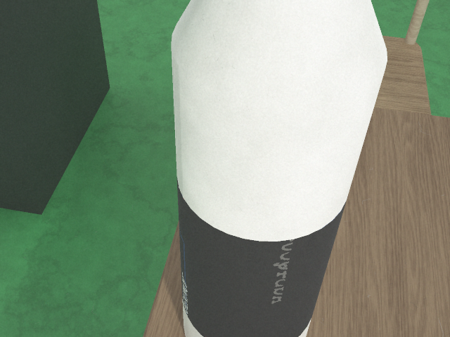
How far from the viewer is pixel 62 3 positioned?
1488 millimetres

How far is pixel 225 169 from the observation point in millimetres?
222

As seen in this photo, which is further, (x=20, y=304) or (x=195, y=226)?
(x=20, y=304)

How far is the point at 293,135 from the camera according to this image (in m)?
0.20

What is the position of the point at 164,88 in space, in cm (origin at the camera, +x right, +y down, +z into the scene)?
(-22.0, -29.2, 199.4)

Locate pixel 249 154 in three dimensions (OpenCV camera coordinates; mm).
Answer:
(9, -5, 211)

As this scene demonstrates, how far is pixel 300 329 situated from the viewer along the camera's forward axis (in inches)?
13.12

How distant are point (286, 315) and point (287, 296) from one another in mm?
22

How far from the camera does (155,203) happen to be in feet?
5.29

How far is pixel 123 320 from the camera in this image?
1346 mm

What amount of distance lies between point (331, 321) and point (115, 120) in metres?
1.56

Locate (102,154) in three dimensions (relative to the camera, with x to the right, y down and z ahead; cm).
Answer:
(-39.4, -4.6, 174.8)

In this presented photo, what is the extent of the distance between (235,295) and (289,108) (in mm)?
129

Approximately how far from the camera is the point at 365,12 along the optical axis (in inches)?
7.75

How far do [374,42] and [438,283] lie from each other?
275 millimetres

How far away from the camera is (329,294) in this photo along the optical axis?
0.41m

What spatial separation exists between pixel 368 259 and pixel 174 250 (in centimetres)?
15.4

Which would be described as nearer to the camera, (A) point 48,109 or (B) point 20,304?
(B) point 20,304

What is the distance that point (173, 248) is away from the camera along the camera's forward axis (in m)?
0.43

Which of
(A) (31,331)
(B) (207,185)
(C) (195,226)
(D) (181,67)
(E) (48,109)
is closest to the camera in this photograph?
(D) (181,67)

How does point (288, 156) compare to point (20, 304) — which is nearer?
point (288, 156)

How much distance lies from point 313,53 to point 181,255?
0.534ft

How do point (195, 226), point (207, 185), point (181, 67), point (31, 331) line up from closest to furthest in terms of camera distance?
1. point (181, 67)
2. point (207, 185)
3. point (195, 226)
4. point (31, 331)
